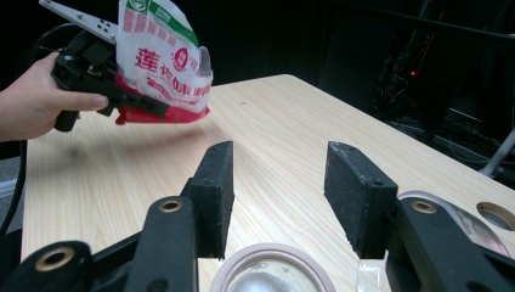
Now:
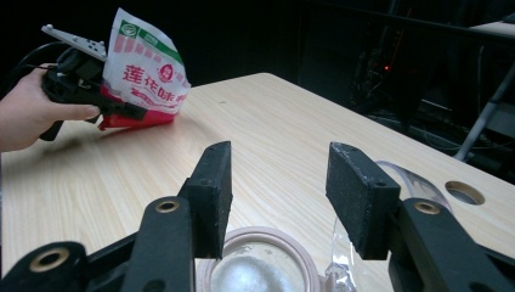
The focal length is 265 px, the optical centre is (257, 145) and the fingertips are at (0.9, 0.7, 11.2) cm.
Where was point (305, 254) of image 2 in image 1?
[321, 272]
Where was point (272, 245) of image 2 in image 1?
[290, 264]
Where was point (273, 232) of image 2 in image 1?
[292, 251]
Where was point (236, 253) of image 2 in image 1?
[251, 269]
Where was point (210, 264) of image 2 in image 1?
[225, 281]
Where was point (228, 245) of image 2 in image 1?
[245, 261]
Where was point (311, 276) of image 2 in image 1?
out of view
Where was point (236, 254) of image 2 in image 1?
[251, 270]
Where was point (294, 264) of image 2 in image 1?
[312, 287]
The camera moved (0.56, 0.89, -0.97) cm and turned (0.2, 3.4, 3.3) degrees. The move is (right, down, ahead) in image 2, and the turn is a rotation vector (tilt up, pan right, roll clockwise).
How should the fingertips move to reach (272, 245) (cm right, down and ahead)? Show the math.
In image 1: (290, 264)
Lens distortion: small
Without the rotation = (290, 264) rotated by (-0.2, -3.4, -3.3) degrees = (281, 263)
Shift in y = 263 - 245 = 18 px
Pixels from centre = 263 - 145 = 118 px
Depth = (focal length * move down - pixels from centre * move ahead) / shift = (265 * 0.89 - 118 * (-0.97)) / 18 = (235.85 - (-114.46)) / 18 = 350.31 / 18 = 19.5 cm
Right of the camera = (x - centre x) * depth / focal length = (272 - 257) * 19.5 / 265 = 1.1 cm
Down from the camera = (y - centre y) * depth / focal length = (245 - 145) * 19.5 / 265 = 7.4 cm
From the fingertips = (right, down, depth) - fingertips = (1.1, 7.4, 19.5) - (0.9, 0.7, 11.2) = (0.2, 6.7, 8.3) cm
Would the fingertips close on that exact spot? no
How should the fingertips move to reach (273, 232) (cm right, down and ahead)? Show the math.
In image 1: (292, 251)
Lens distortion: small
Without the rotation = (292, 251) rotated by (-0.2, -3.4, -3.3) degrees = (282, 250)
Shift in y = 250 - 232 = 18 px
Pixels from centre = 250 - 145 = 105 px
Depth = (focal length * move down - pixels from centre * move ahead) / shift = (265 * 0.89 - 105 * (-0.97)) / 18 = (235.85 - (-101.85)) / 18 = 337.7 / 18 = 18.8 cm
Right of the camera = (x - centre x) * depth / focal length = (273 - 257) * 18.8 / 265 = 1.1 cm
Down from the camera = (y - centre y) * depth / focal length = (232 - 145) * 18.8 / 265 = 6.2 cm
From the fingertips = (right, down, depth) - fingertips = (1.1, 6.2, 18.8) - (0.9, 0.7, 11.2) = (0.2, 5.5, 7.6) cm
Would the fingertips close on that exact spot? no
